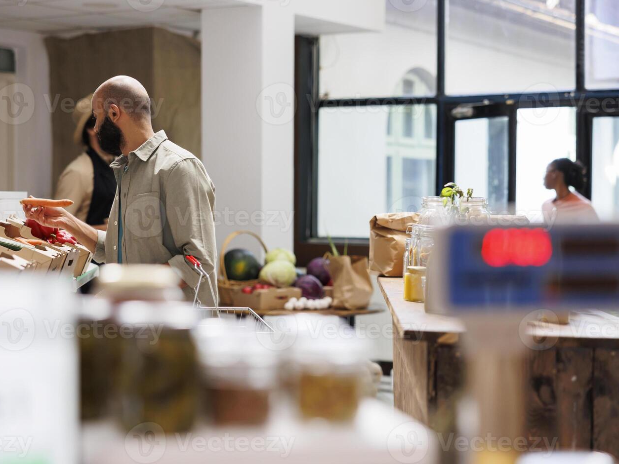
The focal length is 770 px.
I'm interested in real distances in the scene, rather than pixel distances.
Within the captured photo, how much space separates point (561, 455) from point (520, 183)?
4.64 metres

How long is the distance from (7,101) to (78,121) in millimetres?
527

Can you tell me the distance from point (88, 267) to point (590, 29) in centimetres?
411

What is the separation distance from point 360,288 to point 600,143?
1965mm

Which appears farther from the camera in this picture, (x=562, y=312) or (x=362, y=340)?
(x=562, y=312)

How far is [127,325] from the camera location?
2.70ft

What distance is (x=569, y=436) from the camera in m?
1.78

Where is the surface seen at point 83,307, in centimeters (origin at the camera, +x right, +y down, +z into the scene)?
(-25, 8, 85)

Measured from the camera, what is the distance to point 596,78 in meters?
5.20

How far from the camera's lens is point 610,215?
790 mm

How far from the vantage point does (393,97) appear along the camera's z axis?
5.70 metres

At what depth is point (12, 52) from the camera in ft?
18.1

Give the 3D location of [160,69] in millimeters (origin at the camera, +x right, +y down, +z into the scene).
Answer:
(-1031, -1125, 5346)

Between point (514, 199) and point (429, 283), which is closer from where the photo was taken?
point (429, 283)

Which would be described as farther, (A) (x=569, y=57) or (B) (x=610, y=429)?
(A) (x=569, y=57)

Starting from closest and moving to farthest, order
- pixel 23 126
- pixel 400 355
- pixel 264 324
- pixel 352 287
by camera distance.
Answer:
pixel 264 324 → pixel 400 355 → pixel 352 287 → pixel 23 126

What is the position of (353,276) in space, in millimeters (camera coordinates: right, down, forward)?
(259, 263, 4546)

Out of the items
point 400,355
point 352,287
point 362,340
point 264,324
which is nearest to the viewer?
point 362,340

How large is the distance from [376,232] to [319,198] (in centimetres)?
291

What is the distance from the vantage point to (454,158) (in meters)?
5.60

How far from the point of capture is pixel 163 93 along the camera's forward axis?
538cm

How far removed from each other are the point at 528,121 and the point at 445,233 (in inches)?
189

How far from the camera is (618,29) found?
5.18m
